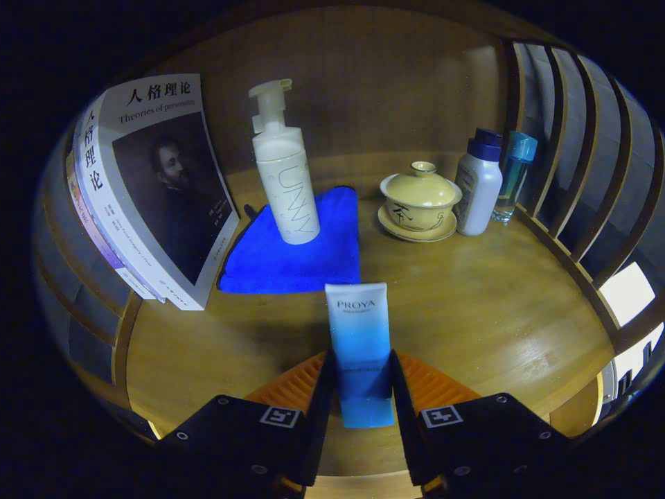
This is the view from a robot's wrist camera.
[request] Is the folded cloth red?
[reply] No, it's blue.
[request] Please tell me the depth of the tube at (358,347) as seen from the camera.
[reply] 11.3 cm.
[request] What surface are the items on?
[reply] They are on a brown wooden surface.
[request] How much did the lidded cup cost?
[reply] I can't tell its price from a photo.
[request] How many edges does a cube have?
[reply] A cube has 12 edges.
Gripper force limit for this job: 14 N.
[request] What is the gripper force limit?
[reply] 14 N.
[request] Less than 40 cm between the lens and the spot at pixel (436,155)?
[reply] Yes.
